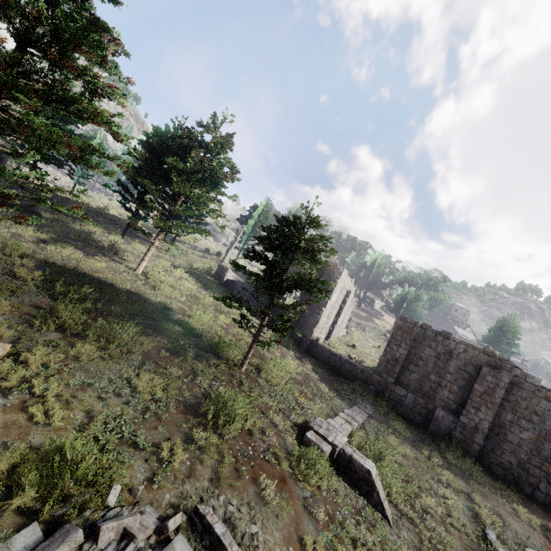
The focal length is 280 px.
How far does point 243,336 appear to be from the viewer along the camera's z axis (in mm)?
15547

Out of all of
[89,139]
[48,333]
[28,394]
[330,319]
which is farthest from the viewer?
[89,139]

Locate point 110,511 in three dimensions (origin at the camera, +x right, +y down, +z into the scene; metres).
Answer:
(-2.91, 4.17, 4.86)

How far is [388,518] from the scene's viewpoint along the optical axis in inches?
331

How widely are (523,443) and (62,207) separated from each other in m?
23.7

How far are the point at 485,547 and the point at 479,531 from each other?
1.22 m

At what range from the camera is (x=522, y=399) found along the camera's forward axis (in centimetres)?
1488

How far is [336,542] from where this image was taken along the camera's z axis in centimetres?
653

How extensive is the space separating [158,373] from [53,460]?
3.99m

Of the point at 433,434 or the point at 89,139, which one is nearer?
the point at 433,434

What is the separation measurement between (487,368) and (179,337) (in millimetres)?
16794

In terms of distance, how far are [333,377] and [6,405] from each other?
15.7 m

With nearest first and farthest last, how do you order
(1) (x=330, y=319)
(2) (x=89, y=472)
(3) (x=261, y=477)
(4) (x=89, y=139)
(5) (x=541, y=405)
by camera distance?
(2) (x=89, y=472) → (3) (x=261, y=477) → (5) (x=541, y=405) → (1) (x=330, y=319) → (4) (x=89, y=139)

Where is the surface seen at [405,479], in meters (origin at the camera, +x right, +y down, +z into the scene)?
(5.16, 8.11, 10.98)

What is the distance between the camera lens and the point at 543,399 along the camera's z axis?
14.5m

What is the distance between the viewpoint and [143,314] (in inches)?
488

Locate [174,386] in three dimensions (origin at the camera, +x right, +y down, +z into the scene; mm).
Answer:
(-3279, 3614, 8930)

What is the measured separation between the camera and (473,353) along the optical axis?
53.7 ft

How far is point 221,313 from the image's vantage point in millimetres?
17453

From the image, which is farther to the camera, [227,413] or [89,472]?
[227,413]

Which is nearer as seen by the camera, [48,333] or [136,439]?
[136,439]

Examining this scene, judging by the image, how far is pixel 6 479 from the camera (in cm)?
453

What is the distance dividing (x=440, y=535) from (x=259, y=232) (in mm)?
32248
